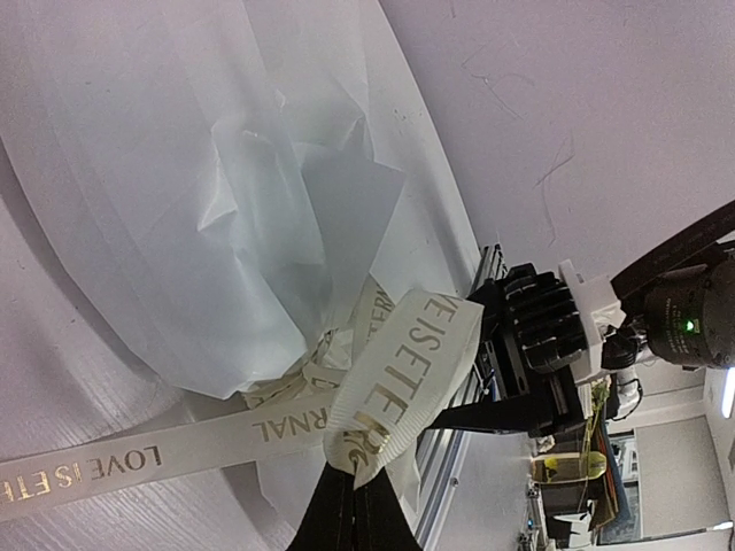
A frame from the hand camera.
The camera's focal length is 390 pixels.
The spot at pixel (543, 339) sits 0.200 m from the camera.
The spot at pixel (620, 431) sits 4.599 m from the camera.
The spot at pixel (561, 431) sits 0.184 m from the camera.
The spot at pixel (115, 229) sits 0.108 m from the camera.
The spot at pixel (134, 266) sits 0.115 m from the camera.
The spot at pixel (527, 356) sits 0.201 m from the camera.
